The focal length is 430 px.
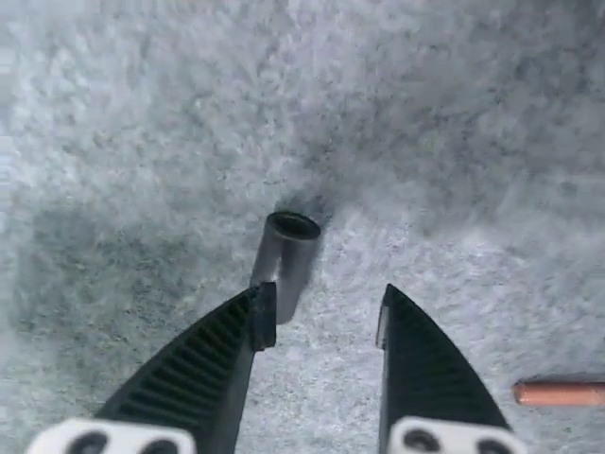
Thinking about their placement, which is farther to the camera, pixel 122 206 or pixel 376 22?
pixel 122 206

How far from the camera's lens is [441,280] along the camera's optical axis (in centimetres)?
15.4

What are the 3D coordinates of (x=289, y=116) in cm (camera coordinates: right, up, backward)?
(-0.6, 3.3, -12.7)

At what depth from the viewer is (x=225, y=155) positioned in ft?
0.433

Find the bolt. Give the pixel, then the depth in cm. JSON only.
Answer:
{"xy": [558, 392], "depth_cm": 17.2}

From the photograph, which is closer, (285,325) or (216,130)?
(216,130)

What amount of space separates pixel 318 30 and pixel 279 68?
0.015m

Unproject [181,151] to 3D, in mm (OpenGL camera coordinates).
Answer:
(-40, 23, -132)

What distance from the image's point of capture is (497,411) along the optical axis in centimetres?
8.3

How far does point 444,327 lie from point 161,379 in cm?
11.1

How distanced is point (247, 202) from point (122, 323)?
71mm

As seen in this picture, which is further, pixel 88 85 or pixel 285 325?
pixel 285 325

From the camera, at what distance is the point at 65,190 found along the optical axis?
0.451 feet

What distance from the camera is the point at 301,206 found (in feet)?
0.460

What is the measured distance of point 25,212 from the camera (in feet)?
0.463

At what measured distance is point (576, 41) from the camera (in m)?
0.118

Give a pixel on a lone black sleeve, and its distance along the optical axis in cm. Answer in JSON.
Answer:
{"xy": [285, 250], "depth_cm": 12.9}

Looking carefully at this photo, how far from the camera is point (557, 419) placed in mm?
189
